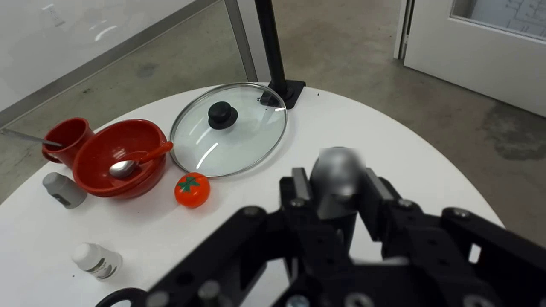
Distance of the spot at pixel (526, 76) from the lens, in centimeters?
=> The depth is 145.6 cm.
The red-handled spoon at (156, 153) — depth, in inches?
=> 20.9 in from the camera.
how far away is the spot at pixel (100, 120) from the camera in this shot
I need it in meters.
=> Somewhere near 2.134 m.
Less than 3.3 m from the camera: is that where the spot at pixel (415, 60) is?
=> Yes
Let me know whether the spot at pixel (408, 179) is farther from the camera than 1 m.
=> No
